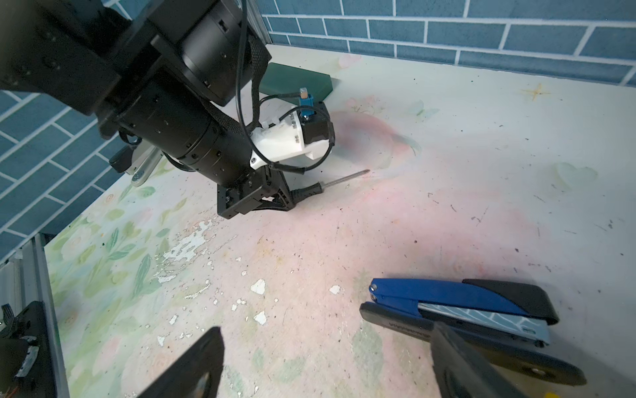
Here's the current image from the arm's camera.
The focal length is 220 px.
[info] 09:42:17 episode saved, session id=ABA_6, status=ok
How far is the surface at (77, 222) from where the picture was taken?
~49.3 cm
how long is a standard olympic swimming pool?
50 metres
Can you measure the blue stapler located at (464, 307) to the surface at (518, 148)?
~21.4 cm
What distance separates the blue stapler located at (464, 307) from the camera?
~19.3 cm
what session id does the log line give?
the session id is ABA_6.
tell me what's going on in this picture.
a black robot arm reaches over a worn, floral-patterned surface with a stapler on it, with blue brick-patterned walls behind.
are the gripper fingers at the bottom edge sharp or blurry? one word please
blurry
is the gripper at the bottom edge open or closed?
it's open, with a wide gap between its two fingers.
As seen in the photo, which lies farther from the camera: the surface at (399, 61) or the surface at (400, 187)?
the surface at (399, 61)
